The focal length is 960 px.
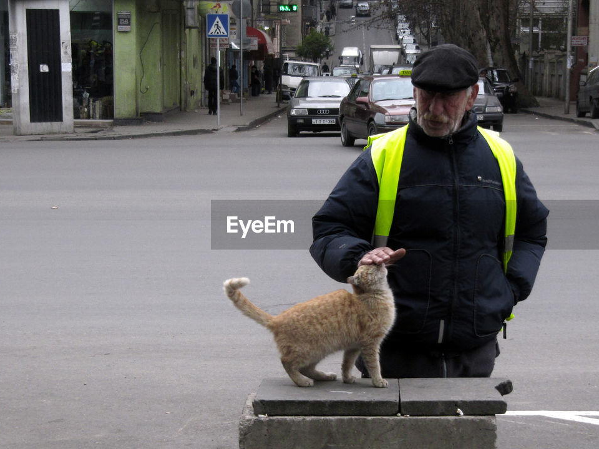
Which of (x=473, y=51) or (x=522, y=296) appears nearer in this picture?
(x=522, y=296)

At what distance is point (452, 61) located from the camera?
3.10 metres

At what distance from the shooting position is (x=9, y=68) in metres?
31.9

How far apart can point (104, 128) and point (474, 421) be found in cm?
2628

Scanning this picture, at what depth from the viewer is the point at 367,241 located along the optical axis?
3322 mm

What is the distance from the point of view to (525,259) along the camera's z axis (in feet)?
11.2

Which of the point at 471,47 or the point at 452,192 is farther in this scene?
the point at 471,47

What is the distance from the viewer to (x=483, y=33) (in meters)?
42.8

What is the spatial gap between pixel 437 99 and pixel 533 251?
705 mm

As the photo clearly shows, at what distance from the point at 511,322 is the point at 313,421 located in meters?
4.59

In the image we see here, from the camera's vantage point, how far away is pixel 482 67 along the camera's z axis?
142ft

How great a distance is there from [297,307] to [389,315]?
353mm

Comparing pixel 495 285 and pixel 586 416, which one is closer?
pixel 495 285

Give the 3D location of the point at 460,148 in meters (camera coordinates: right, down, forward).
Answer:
(0.55, -0.26, 3.25)

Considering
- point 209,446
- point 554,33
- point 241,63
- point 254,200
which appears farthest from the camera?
point 554,33

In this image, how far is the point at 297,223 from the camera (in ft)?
37.2

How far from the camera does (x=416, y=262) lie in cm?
324

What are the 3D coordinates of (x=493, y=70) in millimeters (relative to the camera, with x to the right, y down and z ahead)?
(8134, -6466, 40101)

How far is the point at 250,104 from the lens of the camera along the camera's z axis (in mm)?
46820

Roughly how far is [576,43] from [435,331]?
35.0 metres

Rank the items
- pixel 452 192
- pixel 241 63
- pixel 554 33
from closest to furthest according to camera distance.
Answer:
pixel 452 192 < pixel 241 63 < pixel 554 33

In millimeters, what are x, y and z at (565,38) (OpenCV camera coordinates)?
(17107, -11937, 61447)

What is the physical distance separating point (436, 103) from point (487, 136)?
309mm
